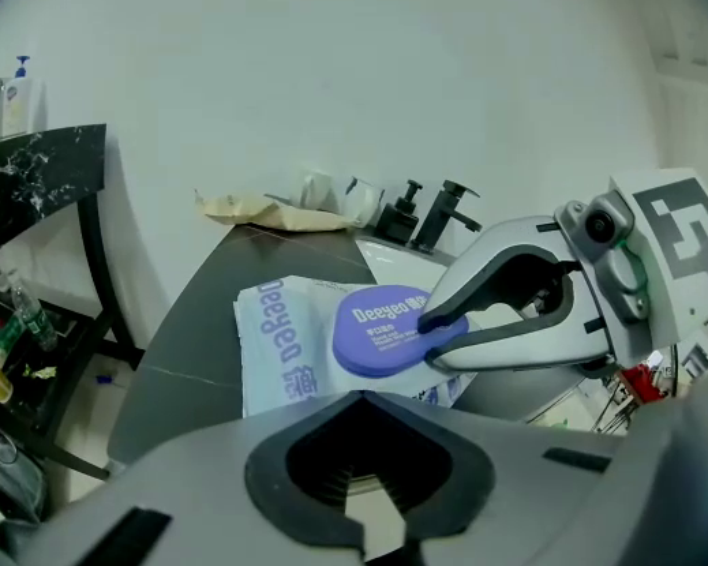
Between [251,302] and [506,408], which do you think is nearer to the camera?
[251,302]

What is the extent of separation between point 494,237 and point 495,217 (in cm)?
60.0

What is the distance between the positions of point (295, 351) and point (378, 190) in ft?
1.252

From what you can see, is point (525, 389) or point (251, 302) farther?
point (525, 389)

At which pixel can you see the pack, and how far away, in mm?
[284, 345], 99 mm

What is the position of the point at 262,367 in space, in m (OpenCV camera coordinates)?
(-0.045, 0.041, 0.091)

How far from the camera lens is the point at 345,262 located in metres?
0.267

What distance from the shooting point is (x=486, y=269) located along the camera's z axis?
0.109 m

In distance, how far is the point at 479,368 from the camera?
0.092m

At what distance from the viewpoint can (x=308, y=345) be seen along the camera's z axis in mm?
103

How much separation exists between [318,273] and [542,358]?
19.8cm

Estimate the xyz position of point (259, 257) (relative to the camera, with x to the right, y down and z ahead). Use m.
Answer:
(-0.096, -0.027, 0.201)

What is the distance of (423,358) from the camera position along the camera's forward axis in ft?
0.369

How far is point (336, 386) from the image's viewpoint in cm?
10.8

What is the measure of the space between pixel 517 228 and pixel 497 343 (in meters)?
0.075

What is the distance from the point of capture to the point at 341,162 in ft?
1.357

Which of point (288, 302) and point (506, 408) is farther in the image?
point (506, 408)

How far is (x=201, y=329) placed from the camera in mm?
108
